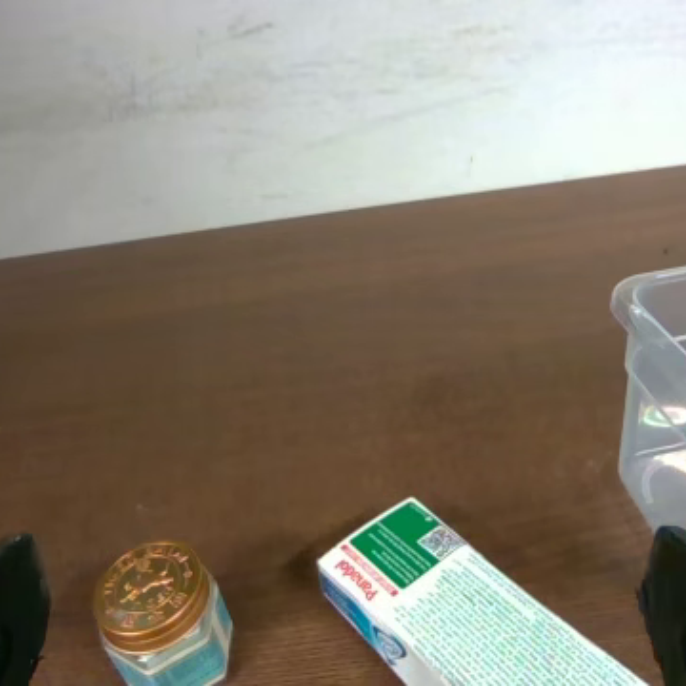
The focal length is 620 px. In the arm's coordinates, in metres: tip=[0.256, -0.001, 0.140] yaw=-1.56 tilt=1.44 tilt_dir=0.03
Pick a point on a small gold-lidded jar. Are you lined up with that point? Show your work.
Small gold-lidded jar: at (161, 608)
Going straight down, the gripper lands: below the image
Gap right in the image ≈ -0.076 m
Gap up in the image ≈ 0.064 m
Image right, in the arm's axes = (cos(yaw), sin(yaw)) = (cos(-1.56), sin(-1.56)) = (0.011, -1.000)
Image up, in the arm's axes = (-sin(yaw), cos(yaw)) = (1.000, 0.011)
Move = gap right * image right + gap up * image up = -0.076 * (0.011, -1.000) + 0.064 * (1.000, 0.011) = (0.063, 0.077) m
Goal = tip + move = (0.256, -0.001) + (0.063, 0.077) = (0.319, 0.076) m
Length of the move = sqrt(0.063^2 + 0.077^2) = 0.099 m
Lined up (within 0.02 m)? 0.099 >= 0.02, so no
